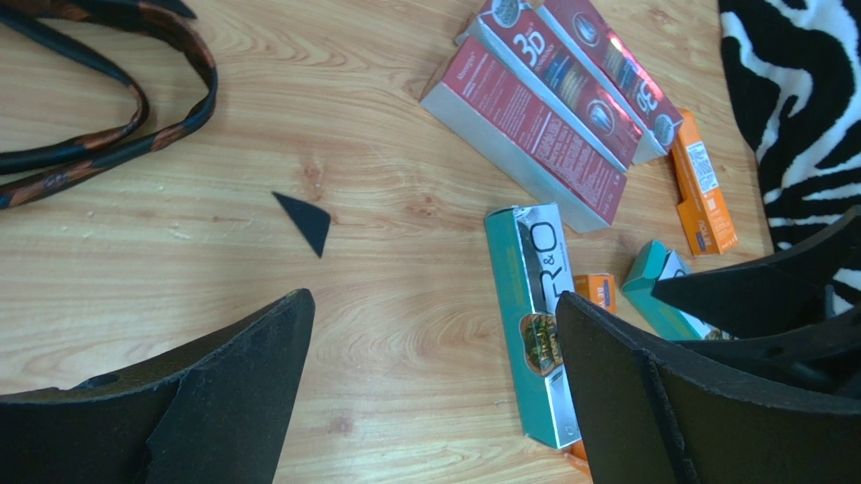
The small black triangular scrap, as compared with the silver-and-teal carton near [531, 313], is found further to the left in the image.
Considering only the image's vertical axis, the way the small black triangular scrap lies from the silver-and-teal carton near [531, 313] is up.
